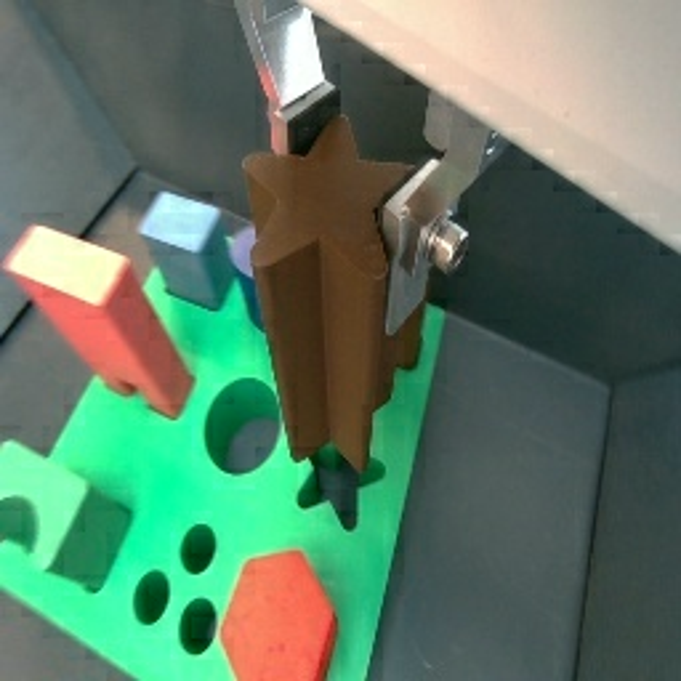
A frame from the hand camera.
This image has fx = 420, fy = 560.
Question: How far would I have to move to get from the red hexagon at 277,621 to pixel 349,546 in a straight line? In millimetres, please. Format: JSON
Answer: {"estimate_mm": 69}

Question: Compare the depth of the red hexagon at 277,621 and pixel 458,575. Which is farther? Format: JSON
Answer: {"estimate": "pixel 458,575"}

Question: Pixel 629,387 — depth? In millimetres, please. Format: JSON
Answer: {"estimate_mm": 311}

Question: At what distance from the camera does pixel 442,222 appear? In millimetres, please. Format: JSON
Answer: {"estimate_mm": 107}

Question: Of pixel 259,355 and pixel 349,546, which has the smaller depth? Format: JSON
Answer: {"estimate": "pixel 349,546"}

